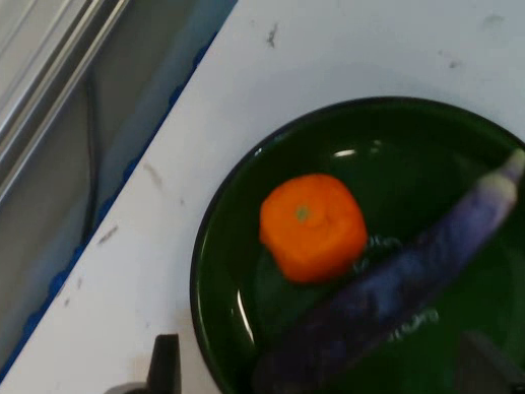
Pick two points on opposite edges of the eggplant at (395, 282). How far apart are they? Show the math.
Actual span ≈ 3.3 cm
Opposite edges: (380, 263), (418, 311)
Apparent span = √((418 − 380)² + (311 − 263)²) = 61 px
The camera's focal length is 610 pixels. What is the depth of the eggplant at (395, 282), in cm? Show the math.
Distance from the camera = focal length × actual span / apparent span = 610 × 3.3 / 61 = 33.0 cm
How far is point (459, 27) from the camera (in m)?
0.407
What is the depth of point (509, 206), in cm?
34.6
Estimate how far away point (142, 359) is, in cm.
40.6
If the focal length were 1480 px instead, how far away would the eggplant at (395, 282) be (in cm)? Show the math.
Distance from the camera = focal length × actual span / apparent span = 1480 × 3.3 / 61 = 80.1 cm
